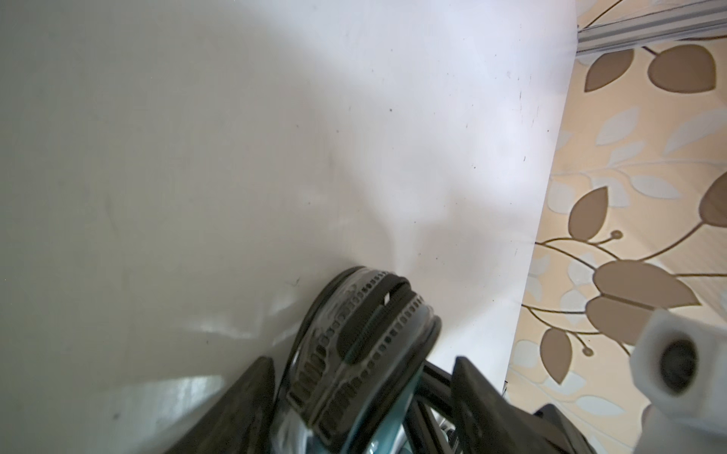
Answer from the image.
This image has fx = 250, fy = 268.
How much farther than the surface at (460, 373) is the surface at (612, 221) from the camera in cm?
About 41 centimetres.
How much farther than the surface at (352, 326) is the surface at (636, 293) from the camera in cm?
About 39 centimetres.
How much farther than the surface at (175, 391) is the surface at (628, 204) from the camera in cm?
About 41 centimetres.
